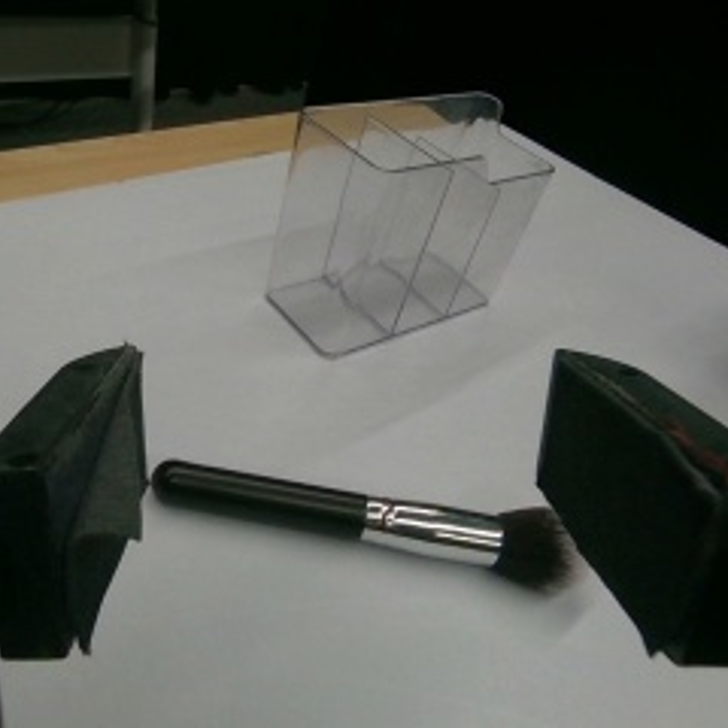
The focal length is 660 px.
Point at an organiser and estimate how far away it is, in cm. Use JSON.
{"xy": [414, 189], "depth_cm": 27.3}
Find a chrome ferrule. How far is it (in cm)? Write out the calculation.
Location: (429, 529)
Edge pixels: (364, 519), (501, 543)
Size in the image = √((501 − 364)² + (543 − 519)²) = 139 px
Physical size ≈ 5.1 cm
Depth = focal length × physical size / size in the image = 660 × 5.1 / 139 = 24.2 cm
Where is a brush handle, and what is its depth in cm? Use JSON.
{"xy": [277, 502], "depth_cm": 24.0}
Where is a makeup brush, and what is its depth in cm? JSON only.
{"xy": [514, 541], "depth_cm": 24.1}
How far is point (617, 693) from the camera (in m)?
0.222
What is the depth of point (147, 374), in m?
0.293
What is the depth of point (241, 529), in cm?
24.3
